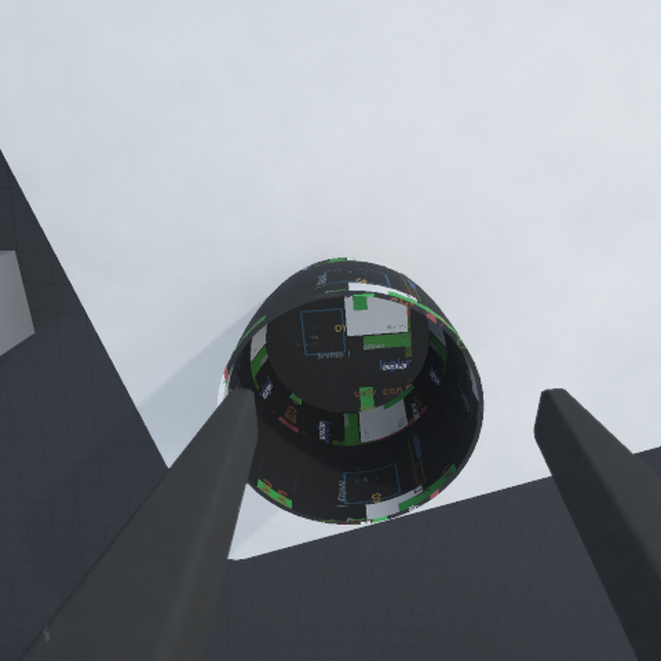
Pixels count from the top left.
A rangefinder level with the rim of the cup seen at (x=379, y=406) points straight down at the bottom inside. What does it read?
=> About 0.074 metres.
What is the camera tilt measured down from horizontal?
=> About 69 degrees.
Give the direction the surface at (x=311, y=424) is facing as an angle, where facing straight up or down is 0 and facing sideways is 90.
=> About 81 degrees.
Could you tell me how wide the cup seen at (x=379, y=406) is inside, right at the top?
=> About 0.092 metres.
